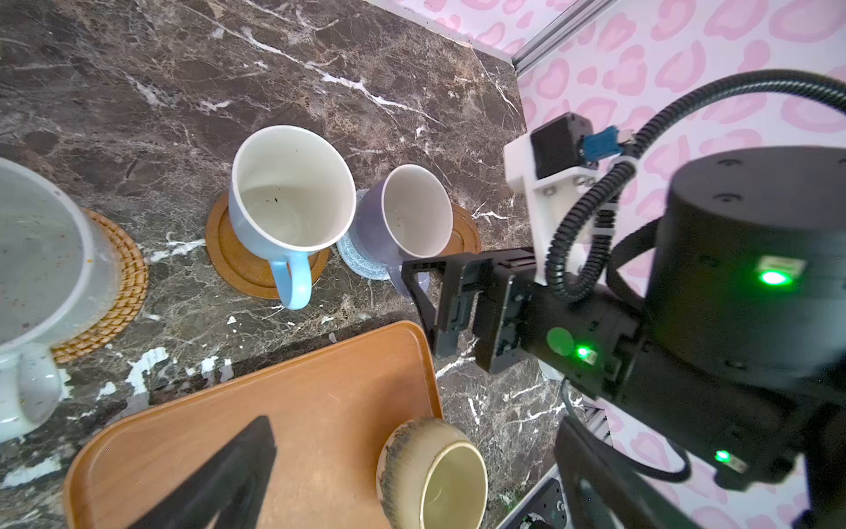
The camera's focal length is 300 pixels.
- Fingertips to the rattan coaster at (x=119, y=316), what's the distance?
(A) 251 mm (B) 724 mm (C) 426 mm
- (A) 251 mm
- What vertical jog, in the gripper's own frame, puts the fingertips in line with the light-blue mug at (x=292, y=188)?
(A) up 22 mm (B) down 22 mm
- (A) up 22 mm
- by how far is the speckled white cup at (x=430, y=469) above or below the gripper axis in the wrist cam image
(A) down 174 mm (B) up 174 mm
- (A) down 174 mm
- What forward advance puts the fingertips level with the light-blue mug at (x=292, y=188)?
(A) 123 mm (B) 373 mm (C) 215 mm
- (C) 215 mm
- What about the lavender mug at (x=386, y=241), within 300 mm of the jaw tips?
(A) No (B) Yes
- (B) Yes
- you're the gripper. is the brown wooden coaster at (x=242, y=269) less than 100 mm from your fingertips?
(A) No (B) Yes
- (A) No
- In this picture, the speckled white cup at (x=430, y=469) is left of the gripper or right?
(A) left (B) right
- (B) right
